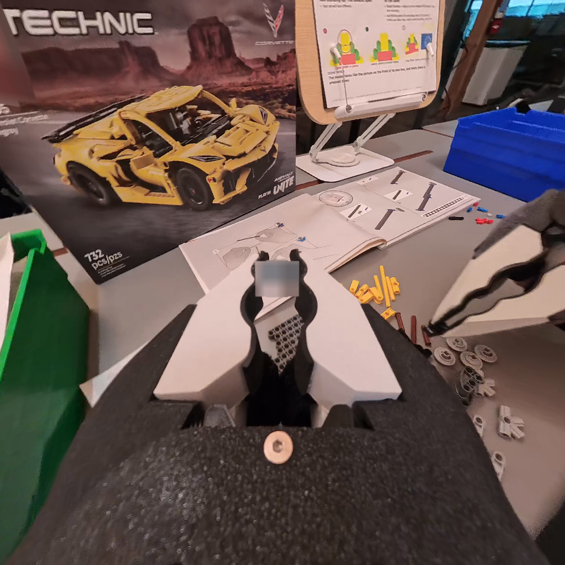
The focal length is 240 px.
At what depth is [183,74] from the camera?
0.874 feet

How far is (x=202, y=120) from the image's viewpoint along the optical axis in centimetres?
30.3

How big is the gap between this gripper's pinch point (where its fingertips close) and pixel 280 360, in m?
0.118

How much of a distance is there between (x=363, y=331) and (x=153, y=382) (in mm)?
68

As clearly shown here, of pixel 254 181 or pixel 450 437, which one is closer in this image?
pixel 450 437

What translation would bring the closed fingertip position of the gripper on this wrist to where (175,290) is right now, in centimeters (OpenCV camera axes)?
(-13.8, 2.4, 15.3)

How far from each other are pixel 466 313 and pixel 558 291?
0.345ft

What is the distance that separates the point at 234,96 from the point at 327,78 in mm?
186

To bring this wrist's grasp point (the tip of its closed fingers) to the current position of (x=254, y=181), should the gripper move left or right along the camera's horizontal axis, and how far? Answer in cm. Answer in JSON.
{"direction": "left", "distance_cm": 4.8}

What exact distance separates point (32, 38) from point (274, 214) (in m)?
0.304

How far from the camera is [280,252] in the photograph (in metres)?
0.348

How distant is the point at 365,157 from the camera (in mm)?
618

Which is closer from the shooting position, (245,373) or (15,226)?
(245,373)

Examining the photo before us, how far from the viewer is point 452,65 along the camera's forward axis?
13.633 feet

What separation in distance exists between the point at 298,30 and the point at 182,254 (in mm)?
383

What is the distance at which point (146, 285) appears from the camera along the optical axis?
0.311 meters

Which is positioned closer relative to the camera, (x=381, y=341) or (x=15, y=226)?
(x=381, y=341)

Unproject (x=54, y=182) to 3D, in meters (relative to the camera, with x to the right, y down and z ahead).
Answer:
(-0.226, -0.099, 0.235)

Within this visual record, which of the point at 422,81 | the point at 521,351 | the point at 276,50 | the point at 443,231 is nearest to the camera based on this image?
the point at 521,351

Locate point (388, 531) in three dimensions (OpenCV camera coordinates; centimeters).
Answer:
(1.8, 4.1, 4.0)

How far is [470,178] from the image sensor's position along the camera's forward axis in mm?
514

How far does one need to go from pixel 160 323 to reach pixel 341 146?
0.667m

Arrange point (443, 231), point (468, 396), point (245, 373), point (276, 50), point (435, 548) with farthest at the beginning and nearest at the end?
point (443, 231) → point (276, 50) → point (468, 396) → point (245, 373) → point (435, 548)

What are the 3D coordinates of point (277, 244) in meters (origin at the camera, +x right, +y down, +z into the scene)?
(-0.007, -0.058, 0.364)

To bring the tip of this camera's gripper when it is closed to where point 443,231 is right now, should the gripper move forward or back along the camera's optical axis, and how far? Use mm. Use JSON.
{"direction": "forward", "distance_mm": 235}

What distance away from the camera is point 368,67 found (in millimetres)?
421

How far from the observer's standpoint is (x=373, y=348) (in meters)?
0.077
